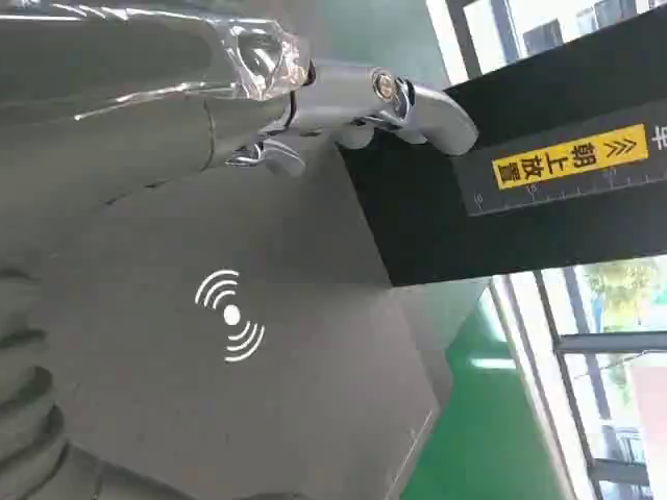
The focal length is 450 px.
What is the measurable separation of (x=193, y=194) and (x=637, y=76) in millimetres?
258

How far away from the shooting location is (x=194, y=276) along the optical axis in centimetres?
24.3

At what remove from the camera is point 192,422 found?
0.22 meters

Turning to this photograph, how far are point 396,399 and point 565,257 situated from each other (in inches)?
7.07

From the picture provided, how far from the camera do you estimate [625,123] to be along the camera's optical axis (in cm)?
25.8

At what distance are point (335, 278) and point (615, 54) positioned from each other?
0.23 meters

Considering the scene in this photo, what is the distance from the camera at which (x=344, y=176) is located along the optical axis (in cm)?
38.2

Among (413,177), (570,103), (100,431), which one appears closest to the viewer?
(100,431)

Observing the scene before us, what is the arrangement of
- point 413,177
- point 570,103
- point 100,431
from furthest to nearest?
point 413,177
point 570,103
point 100,431

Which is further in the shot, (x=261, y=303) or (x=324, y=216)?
(x=324, y=216)

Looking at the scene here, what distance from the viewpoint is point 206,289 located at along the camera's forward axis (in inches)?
9.76

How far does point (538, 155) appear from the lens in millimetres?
289

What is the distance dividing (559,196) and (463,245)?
0.08 metres

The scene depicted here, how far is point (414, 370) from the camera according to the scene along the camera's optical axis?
1.375 feet

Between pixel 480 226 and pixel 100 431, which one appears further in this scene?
pixel 480 226

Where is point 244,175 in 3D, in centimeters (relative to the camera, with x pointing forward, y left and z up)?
(29.0, 5.6, 4.7)

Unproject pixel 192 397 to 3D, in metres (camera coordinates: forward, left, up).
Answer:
(0.227, 0.070, -0.073)

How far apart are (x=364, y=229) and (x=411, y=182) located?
0.07 metres

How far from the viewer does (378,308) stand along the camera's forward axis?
38.9 centimetres

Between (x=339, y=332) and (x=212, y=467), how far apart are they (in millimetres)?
135

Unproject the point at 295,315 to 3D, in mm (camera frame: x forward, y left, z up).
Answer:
(302, 25, -43)

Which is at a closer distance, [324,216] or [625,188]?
[625,188]

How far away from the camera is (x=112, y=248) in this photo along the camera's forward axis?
21.0 cm
